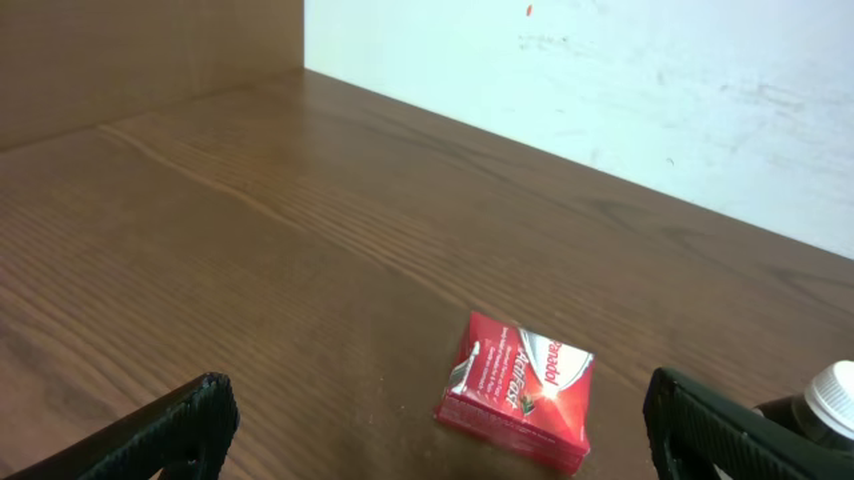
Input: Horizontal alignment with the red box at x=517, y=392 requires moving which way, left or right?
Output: Right.
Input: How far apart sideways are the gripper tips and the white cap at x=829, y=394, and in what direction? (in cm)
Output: Right by 17.7 cm.
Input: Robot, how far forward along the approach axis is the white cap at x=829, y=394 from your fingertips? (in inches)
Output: Roughly 2.8 in.
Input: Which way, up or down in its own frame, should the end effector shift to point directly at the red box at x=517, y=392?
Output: Down.
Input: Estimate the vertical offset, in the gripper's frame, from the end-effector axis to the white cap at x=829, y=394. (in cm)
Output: Down by 7.3 cm.
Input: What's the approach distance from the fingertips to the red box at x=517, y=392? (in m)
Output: Roughly 0.114 m.
